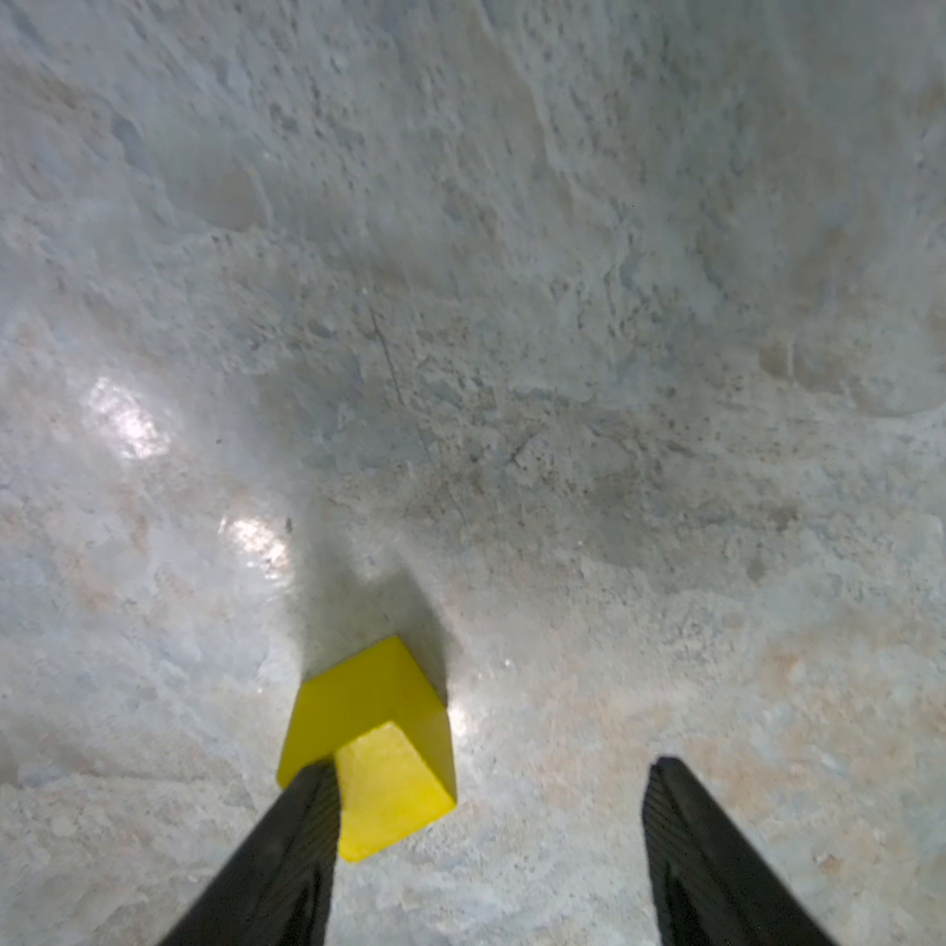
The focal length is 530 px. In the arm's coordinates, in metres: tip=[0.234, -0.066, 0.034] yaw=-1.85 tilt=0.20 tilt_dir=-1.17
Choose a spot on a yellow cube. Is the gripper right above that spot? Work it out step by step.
Yellow cube: at (372, 740)
Where the gripper would land: (469, 678)
Offset right in the image ~ -0.020 m
Offset up in the image ~ 0.009 m (measured parallel to the ground, though from here the point appears below the landing spot)
Image right, in the arm's axes = (cos(yaw), sin(yaw)) = (cos(-1.85), sin(-1.85)) = (-0.276, -0.961)
Image up, in the arm's axes = (-sin(yaw), cos(yaw)) = (0.961, -0.276)
Move = offset right * image right + offset up * image up = -0.020 * (-0.276, -0.961) + 0.009 * (0.961, -0.276) = (0.014, 0.017) m
Goal = tip + move = (0.234, -0.066) + (0.014, 0.017) = (0.248, -0.049) m
Distance to move = sqrt(0.014**2 + 0.017**2) = 0.022 m
Lined up (within 0.02 m)? 0.022 >= 0.02, so no
